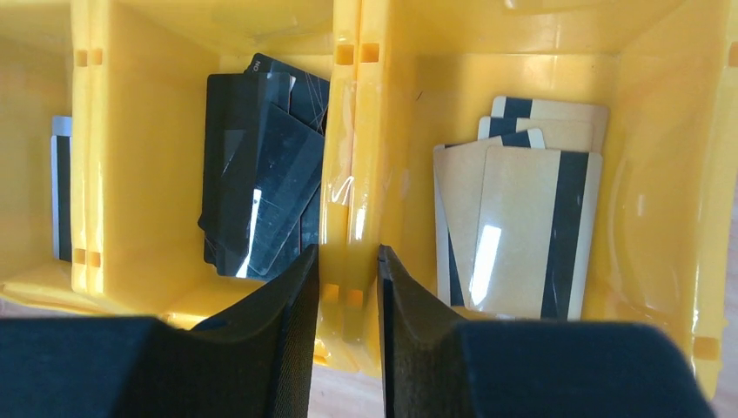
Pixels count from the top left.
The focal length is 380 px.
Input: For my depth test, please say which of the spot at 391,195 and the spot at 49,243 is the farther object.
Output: the spot at 49,243
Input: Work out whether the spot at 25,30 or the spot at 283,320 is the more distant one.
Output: the spot at 25,30
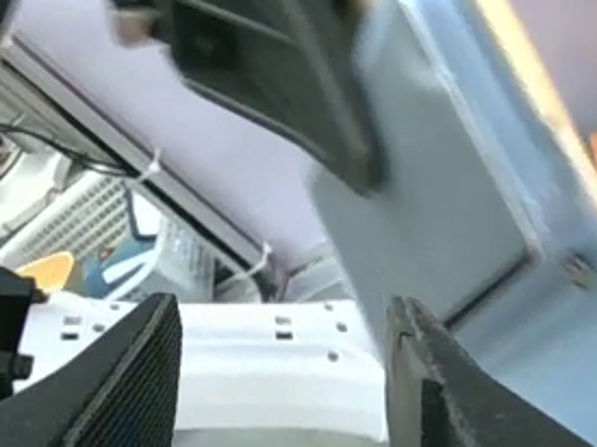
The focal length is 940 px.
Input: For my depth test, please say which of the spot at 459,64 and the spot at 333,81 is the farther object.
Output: the spot at 333,81
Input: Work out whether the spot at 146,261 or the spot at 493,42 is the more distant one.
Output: the spot at 146,261
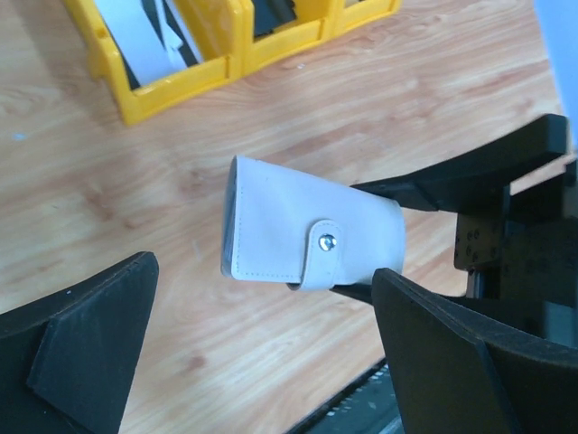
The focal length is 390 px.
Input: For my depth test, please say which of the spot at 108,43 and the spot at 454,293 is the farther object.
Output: the spot at 454,293
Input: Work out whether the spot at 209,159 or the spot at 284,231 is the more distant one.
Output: the spot at 209,159
